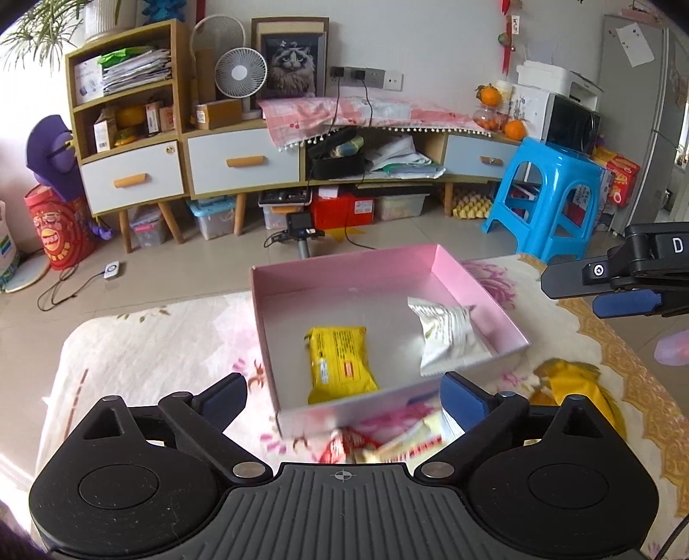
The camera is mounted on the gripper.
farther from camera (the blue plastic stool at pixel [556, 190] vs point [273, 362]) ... the blue plastic stool at pixel [556, 190]
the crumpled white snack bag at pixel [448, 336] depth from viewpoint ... 294 mm
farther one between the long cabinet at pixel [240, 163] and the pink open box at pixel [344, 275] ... the long cabinet
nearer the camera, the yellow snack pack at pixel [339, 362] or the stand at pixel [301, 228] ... the yellow snack pack
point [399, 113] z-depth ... 995 mm
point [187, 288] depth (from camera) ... 896 mm
